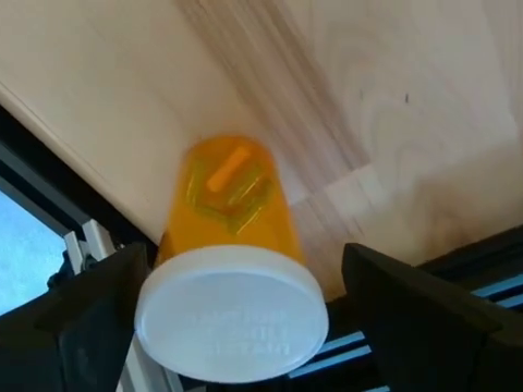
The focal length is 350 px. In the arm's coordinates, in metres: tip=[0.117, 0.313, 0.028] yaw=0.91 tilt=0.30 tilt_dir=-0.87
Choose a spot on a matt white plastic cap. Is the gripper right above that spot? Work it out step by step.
Matt white plastic cap: pixel (232, 317)
Spot straight below the gripper: (252, 253)
Offset right in the picture ≈ -0.005 m
Offset up in the picture ≈ 0.014 m (measured in the arm's xy plane; from this camera angle, the point appears below the landing spot)
Picture right, in the arm's axes = (cos(yaw), sin(yaw)) = (cos(0.91), sin(0.91)) = (0.614, 0.790)
Picture up, in the arm's axes = (-sin(yaw), cos(yaw)) = (-0.790, 0.614)
Move = offset right × picture right + offset up × picture up = -0.005 × (0.614, 0.790) + 0.014 × (-0.790, 0.614) = (-0.014, 0.005) m
New position = tip + move = (0.117, 0.313) + (-0.014, 0.005) = (0.103, 0.318) m
Length of the move = √((-0.014)² + 0.005²) = 0.015 m
Lined up (within 0.02 m)? 0.015 < 0.02, so yes
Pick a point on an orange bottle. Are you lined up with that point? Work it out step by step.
Orange bottle: pixel (230, 196)
Spot straight below the gripper: (252, 253)
Offset right in the picture ≈ -0.007 m
Offset up in the picture ≈ 0.011 m
Picture right, in the arm's axes = (cos(yaw), sin(yaw)) = (cos(0.91), sin(0.91)) = (0.614, 0.790)
Picture up, in the arm's axes = (-sin(yaw), cos(yaw)) = (-0.790, 0.614)
Move = offset right × picture right + offset up × picture up = -0.007 × (0.614, 0.790) + 0.011 × (-0.790, 0.614) = (-0.013, 0.001) m
New position = tip + move = (0.117, 0.313) + (-0.013, 0.001) = (0.104, 0.314) m
Length of the move = √((-0.013)² + 0.001²) = 0.013 m
Lined up (within 0.02 m)? 0.013 < 0.02, so yes
